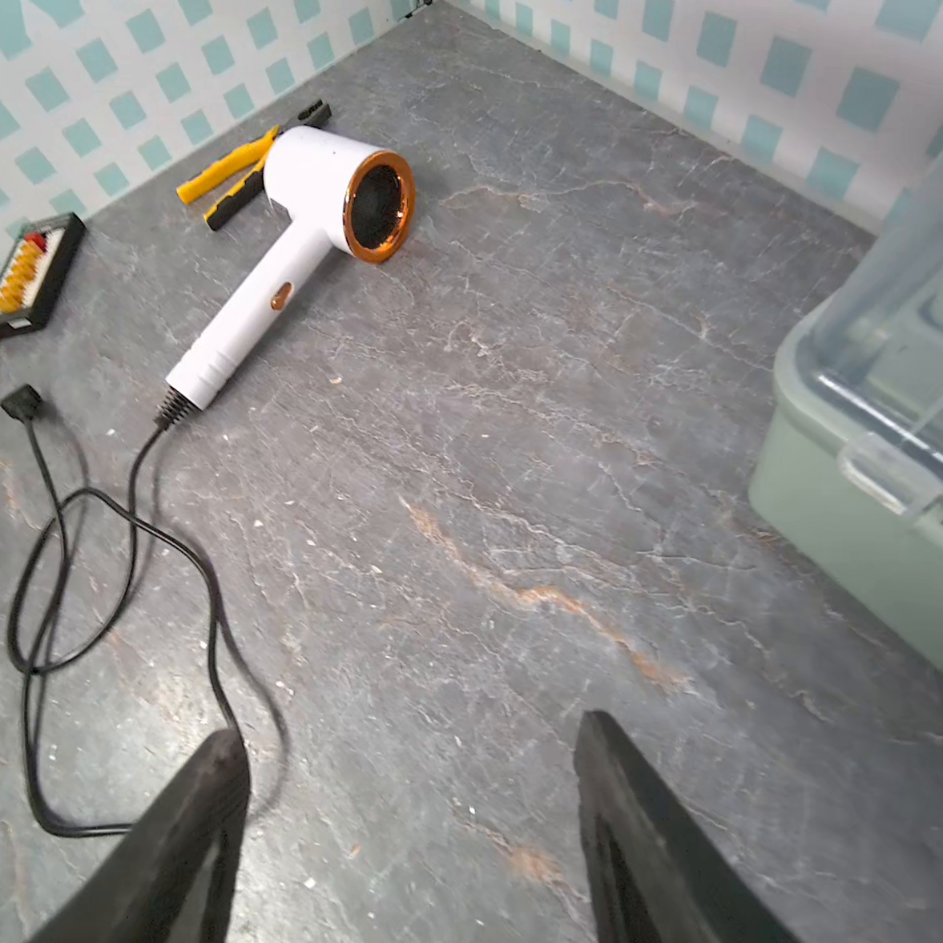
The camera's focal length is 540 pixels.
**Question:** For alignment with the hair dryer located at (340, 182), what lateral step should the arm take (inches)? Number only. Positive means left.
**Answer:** 1.8

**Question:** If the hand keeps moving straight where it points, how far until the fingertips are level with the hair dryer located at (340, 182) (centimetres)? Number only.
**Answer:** 36.7

